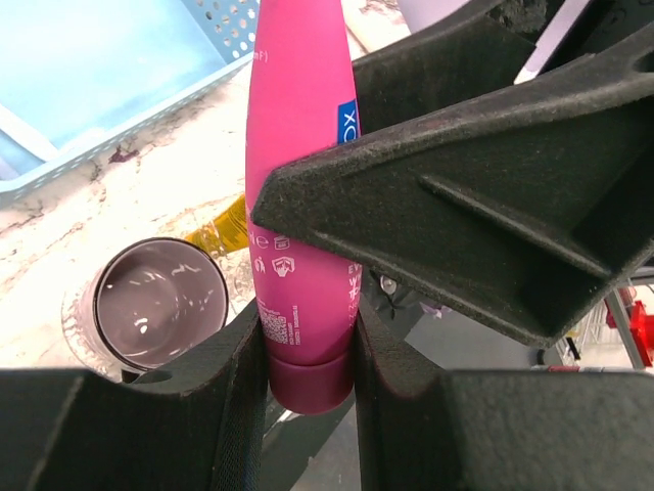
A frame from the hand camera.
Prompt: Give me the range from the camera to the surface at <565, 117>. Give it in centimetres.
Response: It's about 7.3 cm away.

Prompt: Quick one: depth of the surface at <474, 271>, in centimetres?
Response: Depth: 9.9 cm.

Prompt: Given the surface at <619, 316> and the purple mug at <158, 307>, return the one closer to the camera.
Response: The purple mug at <158, 307>, by the look of it.

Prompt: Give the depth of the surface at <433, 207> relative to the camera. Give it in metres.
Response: 0.087 m or so.

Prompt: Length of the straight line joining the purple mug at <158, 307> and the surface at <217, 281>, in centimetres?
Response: About 7.7 cm apart.

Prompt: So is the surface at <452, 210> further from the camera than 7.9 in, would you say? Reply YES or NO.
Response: NO

